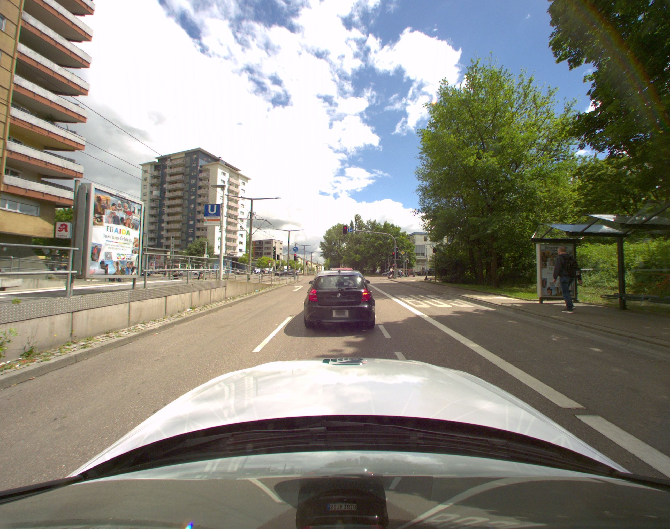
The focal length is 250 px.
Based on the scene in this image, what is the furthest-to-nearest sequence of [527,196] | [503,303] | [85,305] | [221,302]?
[527,196], [221,302], [503,303], [85,305]

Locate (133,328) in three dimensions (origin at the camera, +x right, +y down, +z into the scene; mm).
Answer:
(-4673, 1468, 5676)

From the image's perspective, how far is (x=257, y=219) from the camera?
29488 mm

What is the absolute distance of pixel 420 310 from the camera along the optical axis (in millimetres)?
8471

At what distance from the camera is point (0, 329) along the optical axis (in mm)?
3583

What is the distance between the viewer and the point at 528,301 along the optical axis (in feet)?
30.8

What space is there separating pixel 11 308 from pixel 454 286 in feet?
58.4

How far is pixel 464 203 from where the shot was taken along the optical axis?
56.1 ft

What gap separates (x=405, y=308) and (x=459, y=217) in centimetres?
852

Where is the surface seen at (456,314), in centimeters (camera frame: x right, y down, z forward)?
(357, 156, 765)

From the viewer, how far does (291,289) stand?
55.5ft

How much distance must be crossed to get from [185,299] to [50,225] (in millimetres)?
26860

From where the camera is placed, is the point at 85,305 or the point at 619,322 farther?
the point at 619,322

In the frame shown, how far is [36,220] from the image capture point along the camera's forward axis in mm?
21929

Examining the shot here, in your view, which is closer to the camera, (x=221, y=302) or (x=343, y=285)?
(x=343, y=285)

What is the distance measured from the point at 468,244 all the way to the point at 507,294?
910 centimetres

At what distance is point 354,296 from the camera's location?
223 inches

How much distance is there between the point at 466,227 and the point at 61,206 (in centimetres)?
3552

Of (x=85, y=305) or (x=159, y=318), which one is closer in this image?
(x=85, y=305)

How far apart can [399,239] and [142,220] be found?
52.8 metres

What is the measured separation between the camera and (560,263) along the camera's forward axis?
7.35 meters

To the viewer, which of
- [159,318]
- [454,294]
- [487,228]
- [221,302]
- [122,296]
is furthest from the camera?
[487,228]

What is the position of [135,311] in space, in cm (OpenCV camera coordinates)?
(-485, 114, 595)
